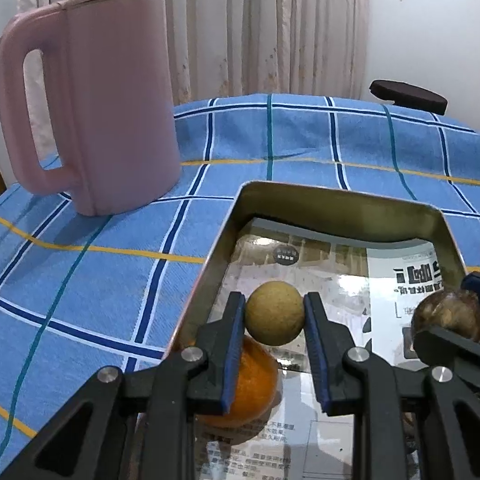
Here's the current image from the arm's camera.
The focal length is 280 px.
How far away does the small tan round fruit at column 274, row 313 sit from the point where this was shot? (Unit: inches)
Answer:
4.1 in.
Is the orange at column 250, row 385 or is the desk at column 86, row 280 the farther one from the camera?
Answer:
The desk.
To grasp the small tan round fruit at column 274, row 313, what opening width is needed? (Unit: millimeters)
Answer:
24 mm.
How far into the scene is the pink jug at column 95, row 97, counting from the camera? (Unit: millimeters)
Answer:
182 mm.
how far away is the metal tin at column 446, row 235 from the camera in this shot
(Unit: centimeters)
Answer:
16.5 cm.
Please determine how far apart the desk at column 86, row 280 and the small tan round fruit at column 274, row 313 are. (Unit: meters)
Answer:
0.160 m.
